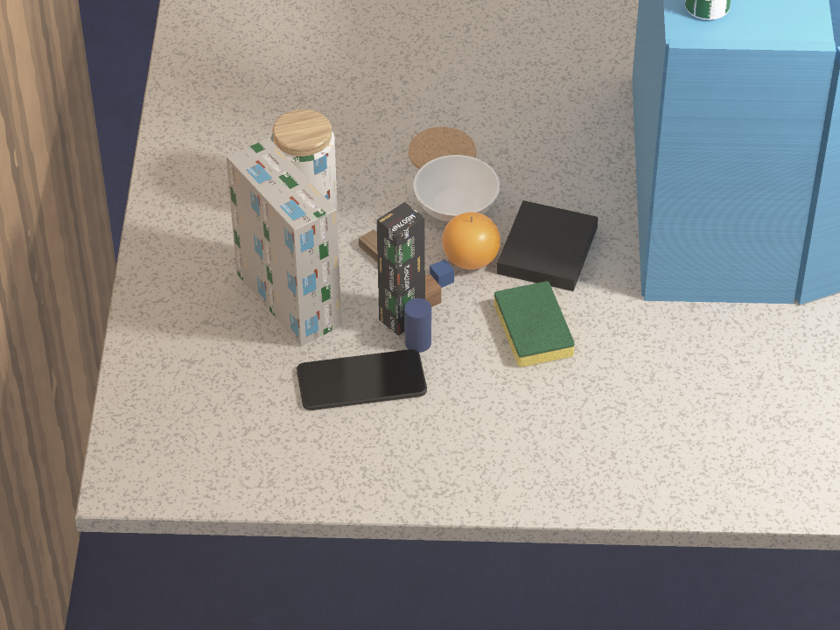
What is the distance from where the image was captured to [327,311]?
299.1cm

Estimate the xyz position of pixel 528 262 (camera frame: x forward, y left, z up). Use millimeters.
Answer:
(3072, -140, 68)

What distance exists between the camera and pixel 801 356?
299.2cm

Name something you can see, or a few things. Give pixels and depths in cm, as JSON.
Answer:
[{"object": "box", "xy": [285, 241], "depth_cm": 288.8}, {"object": "coaster", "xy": [439, 145], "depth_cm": 324.8}]

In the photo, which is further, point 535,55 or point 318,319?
point 535,55

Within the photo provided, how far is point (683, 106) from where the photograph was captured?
280.4 centimetres

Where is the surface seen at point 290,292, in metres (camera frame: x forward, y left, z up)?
(2.951, 0.161, 0.028)

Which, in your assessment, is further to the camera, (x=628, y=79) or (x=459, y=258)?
(x=628, y=79)

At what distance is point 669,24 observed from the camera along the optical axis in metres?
2.767

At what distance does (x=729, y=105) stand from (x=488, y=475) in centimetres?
52.9

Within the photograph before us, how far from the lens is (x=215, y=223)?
10.347 ft

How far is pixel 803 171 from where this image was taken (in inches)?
113.25

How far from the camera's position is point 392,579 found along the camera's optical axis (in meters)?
3.682

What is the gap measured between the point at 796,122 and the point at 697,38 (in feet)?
0.560

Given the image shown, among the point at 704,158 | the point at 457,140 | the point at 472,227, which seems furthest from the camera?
the point at 457,140

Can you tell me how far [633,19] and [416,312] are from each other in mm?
711

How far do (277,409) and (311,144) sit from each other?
355 millimetres

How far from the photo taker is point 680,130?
2834 millimetres
